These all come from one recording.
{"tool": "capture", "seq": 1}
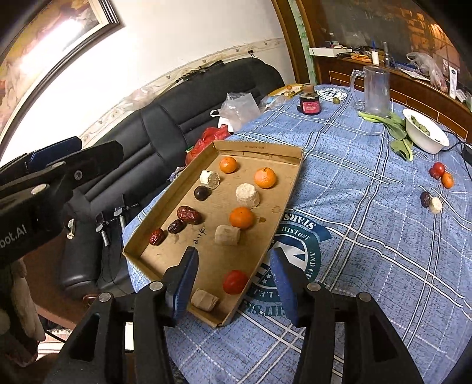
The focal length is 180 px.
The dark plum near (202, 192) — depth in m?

The distance between the lens and the dark plum near (202, 192) is 0.318m.

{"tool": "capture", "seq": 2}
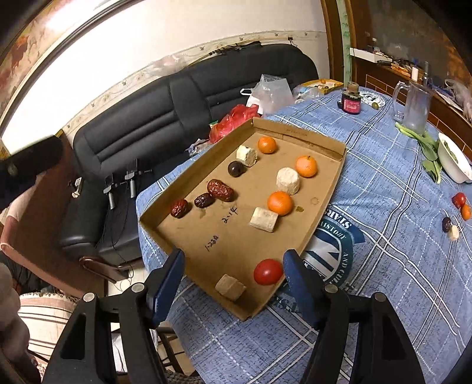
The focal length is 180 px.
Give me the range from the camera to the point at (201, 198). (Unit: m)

Seen from the camera, the point at (201, 198) lies at a depth of 0.267m.

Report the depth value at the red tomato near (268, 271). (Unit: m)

Relative to the camera, the red tomato near (268, 271) sits at a depth of 0.180m.

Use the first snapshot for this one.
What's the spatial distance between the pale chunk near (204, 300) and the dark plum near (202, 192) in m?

Taking depth into account, the pale chunk near (204, 300) and the dark plum near (202, 192) are 0.185m apart.

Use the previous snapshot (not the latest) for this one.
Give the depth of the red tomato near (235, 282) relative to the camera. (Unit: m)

Along the camera's viewing axis, the red tomato near (235, 282) is 0.195m out.

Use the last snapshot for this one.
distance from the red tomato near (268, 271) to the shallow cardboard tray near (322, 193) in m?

The 3D distance between the red tomato near (268, 271) and the shallow cardboard tray near (322, 193) comes to 0.152m.

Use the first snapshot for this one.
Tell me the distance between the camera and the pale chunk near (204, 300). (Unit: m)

The estimated depth of the pale chunk near (204, 300) from the camera is 0.190m.

